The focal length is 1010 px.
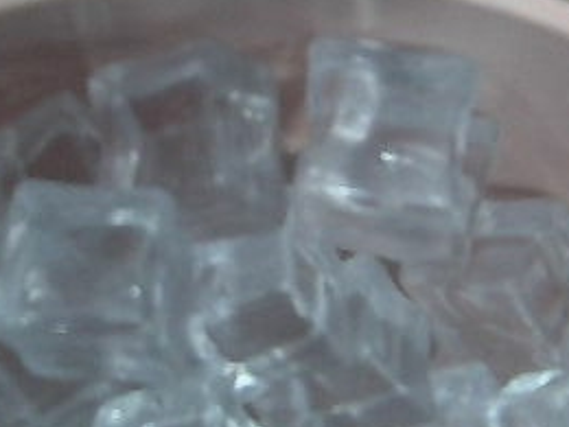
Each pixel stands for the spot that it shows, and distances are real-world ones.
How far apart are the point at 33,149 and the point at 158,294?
0.092 ft

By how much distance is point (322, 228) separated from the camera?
142 mm

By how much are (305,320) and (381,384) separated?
0.73 inches

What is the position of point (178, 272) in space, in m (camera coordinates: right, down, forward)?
(-0.014, 0.008, 0.134)

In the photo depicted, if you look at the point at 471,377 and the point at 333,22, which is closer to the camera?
the point at 333,22

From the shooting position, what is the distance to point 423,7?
11.2 centimetres

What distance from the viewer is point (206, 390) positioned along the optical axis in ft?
0.48

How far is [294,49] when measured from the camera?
0.441 ft

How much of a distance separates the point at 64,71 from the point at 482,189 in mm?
63

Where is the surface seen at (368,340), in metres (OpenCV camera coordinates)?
(0.012, 0.019, 0.152)

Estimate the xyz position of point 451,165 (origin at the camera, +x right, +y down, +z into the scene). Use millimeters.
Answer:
(22, -7, 138)

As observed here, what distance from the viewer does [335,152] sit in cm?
13.8

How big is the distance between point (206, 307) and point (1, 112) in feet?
0.13

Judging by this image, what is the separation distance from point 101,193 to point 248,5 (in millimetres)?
31

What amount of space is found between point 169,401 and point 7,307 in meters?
0.03

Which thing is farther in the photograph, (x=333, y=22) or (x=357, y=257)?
(x=357, y=257)

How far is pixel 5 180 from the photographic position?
5.07 inches

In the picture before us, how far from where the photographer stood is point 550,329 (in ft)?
0.54

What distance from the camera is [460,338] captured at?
0.531ft

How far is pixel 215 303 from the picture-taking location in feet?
0.46
